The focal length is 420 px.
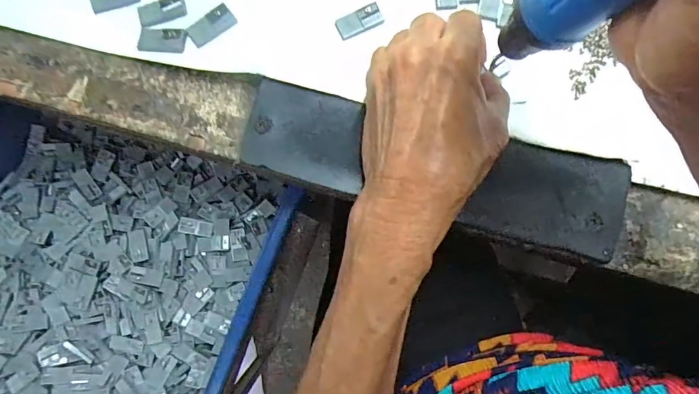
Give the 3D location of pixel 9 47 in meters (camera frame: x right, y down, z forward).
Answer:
(-0.203, -0.089, 0.251)

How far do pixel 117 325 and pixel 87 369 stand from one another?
0.049 meters

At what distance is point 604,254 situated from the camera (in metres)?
0.232

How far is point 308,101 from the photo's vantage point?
240 mm

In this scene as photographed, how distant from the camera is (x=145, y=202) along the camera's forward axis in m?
0.376

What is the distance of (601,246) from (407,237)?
12.2 centimetres

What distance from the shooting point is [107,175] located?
0.385 metres

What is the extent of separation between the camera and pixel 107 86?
250 mm

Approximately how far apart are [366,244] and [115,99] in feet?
0.571

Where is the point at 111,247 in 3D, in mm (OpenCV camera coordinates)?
(-204, 43, 362)

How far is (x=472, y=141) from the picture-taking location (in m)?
0.191

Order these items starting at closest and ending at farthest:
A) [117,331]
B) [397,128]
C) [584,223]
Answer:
[397,128]
[584,223]
[117,331]

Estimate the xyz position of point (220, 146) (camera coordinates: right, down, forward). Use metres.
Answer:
(-0.075, -0.029, 0.245)

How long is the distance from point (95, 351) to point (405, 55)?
1.172ft

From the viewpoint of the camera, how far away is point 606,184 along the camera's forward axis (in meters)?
0.235

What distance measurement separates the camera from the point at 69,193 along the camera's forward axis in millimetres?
378

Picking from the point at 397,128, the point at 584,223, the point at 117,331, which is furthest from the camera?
the point at 117,331

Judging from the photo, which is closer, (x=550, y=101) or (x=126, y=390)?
(x=550, y=101)

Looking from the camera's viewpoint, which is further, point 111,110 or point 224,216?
point 224,216

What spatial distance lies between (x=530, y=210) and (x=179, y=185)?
11.67 inches

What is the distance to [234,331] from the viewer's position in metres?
0.335

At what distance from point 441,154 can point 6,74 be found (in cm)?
25.5
